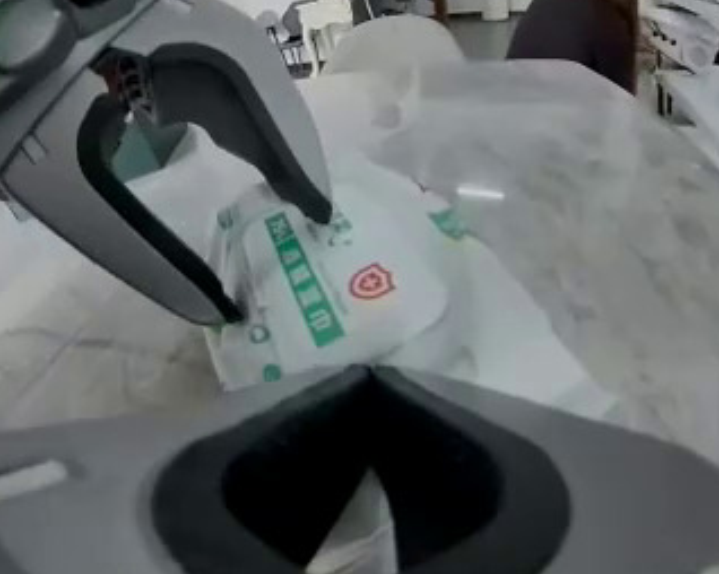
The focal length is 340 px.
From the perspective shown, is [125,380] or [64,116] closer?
[64,116]

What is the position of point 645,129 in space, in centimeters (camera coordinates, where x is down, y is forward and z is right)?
(-12.5, 22.5, 25.8)

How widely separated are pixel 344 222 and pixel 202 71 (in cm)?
9.3

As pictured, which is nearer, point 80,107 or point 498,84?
point 80,107

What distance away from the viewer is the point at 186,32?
0.099m

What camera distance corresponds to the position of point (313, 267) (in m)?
0.146

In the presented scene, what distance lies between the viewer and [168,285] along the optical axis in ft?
0.369

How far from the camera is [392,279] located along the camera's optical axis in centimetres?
13.7

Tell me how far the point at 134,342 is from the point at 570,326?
0.789 feet

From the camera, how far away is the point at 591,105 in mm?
272

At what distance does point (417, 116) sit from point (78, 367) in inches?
14.40

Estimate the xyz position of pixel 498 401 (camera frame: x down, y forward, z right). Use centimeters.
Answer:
(3.0, 8.4, 3.4)

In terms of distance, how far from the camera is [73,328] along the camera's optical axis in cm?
21.3

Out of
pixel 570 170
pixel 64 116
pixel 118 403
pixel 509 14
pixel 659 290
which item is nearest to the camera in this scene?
pixel 64 116

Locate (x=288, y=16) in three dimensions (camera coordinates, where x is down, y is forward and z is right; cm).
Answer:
(-288.6, 291.1, -82.4)

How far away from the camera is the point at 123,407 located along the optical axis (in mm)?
166

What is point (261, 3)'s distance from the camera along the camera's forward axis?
2982 mm

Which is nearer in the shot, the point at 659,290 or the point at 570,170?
the point at 659,290

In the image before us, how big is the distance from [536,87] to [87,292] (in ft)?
1.641

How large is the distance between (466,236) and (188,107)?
0.152 m

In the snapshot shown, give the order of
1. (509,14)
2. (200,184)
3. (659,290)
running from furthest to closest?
1. (509,14)
2. (200,184)
3. (659,290)

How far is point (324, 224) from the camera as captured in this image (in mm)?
157

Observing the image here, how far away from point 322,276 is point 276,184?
50 millimetres
